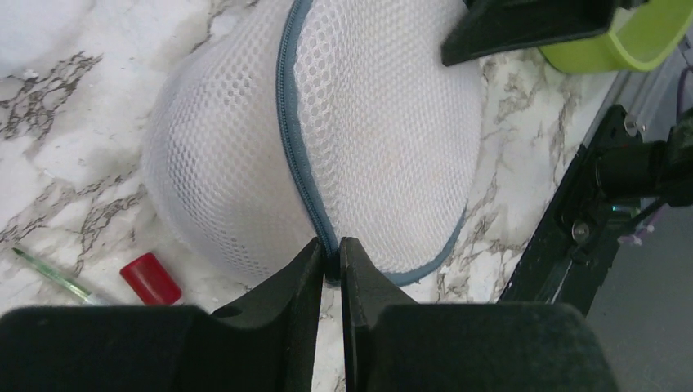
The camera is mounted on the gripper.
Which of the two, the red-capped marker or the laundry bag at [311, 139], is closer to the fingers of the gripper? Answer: The laundry bag is nearer.
